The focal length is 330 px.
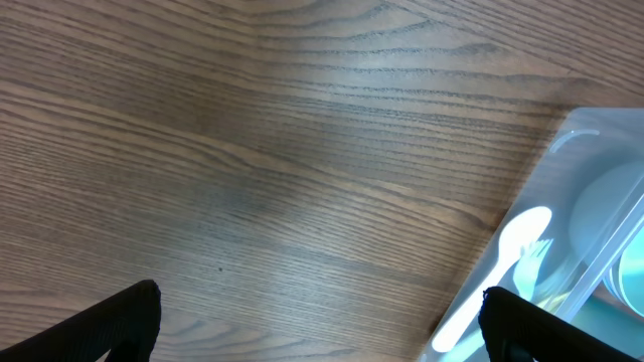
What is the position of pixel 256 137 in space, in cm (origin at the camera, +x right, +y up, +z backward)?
(-4.9, 3.3, -23.9)

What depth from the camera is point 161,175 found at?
0.796 feet

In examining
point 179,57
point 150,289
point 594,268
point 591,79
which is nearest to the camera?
point 150,289

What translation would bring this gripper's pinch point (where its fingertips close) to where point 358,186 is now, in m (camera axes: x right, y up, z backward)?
(0.029, 0.030, -0.161)

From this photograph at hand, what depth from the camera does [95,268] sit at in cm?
26.2

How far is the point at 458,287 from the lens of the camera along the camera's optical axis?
0.29 metres

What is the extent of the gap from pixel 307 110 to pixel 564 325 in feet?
0.64

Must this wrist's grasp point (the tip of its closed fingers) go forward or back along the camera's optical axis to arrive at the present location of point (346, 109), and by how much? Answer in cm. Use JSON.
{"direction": "forward", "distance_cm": 14.2}

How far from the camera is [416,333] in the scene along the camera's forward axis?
30.7 cm

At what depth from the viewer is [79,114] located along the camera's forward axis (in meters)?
0.23

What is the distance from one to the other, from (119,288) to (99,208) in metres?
0.07

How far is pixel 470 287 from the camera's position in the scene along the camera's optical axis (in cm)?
29.3

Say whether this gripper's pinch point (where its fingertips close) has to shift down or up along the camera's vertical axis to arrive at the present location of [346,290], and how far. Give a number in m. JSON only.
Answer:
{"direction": "down", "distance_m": 0.061}

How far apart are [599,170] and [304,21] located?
262mm

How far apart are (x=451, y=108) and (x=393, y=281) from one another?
152 millimetres

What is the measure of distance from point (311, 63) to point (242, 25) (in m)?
0.05

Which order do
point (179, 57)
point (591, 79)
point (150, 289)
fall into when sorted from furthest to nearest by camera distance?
point (591, 79), point (179, 57), point (150, 289)

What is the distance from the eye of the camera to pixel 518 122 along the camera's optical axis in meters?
0.25

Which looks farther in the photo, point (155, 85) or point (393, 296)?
point (393, 296)

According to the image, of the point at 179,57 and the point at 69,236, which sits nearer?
the point at 179,57

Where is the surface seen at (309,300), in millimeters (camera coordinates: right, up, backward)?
(-12, -104, -287)

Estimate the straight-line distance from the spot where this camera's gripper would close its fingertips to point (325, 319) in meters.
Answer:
0.22

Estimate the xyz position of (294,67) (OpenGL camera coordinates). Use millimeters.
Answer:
(-20, 79, -226)

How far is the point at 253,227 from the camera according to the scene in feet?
0.86

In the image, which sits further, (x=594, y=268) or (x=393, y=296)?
(x=393, y=296)

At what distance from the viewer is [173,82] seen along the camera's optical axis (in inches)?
8.79

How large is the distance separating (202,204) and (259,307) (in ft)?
0.34
